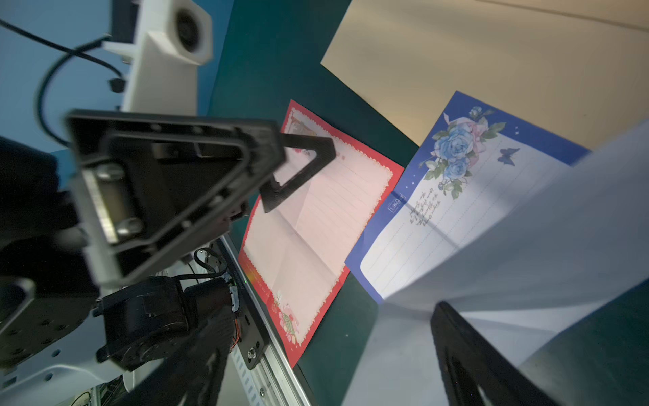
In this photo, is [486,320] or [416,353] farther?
[416,353]

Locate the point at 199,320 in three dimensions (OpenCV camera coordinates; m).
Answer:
(-0.168, 0.162, 0.306)

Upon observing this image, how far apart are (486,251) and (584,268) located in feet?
0.14

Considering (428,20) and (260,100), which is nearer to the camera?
(428,20)

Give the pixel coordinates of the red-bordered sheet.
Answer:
(315,218)

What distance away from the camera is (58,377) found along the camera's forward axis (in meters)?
0.20

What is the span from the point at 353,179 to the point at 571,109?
14.4cm

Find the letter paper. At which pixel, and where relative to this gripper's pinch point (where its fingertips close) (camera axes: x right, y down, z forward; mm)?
(439,218), offset (84, -32, 72)

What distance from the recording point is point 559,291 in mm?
127

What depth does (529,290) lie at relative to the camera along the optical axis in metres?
0.14

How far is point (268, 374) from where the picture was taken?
0.31 meters

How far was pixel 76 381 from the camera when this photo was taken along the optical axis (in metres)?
0.20

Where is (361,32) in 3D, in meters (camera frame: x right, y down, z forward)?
(0.034, -0.133, 0.206)

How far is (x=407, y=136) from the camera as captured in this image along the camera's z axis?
18.1 cm

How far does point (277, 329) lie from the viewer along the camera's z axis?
0.30 meters

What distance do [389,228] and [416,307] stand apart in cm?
6.0

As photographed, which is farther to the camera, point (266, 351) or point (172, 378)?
point (266, 351)

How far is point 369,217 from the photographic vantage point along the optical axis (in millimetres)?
204

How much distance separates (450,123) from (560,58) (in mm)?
60
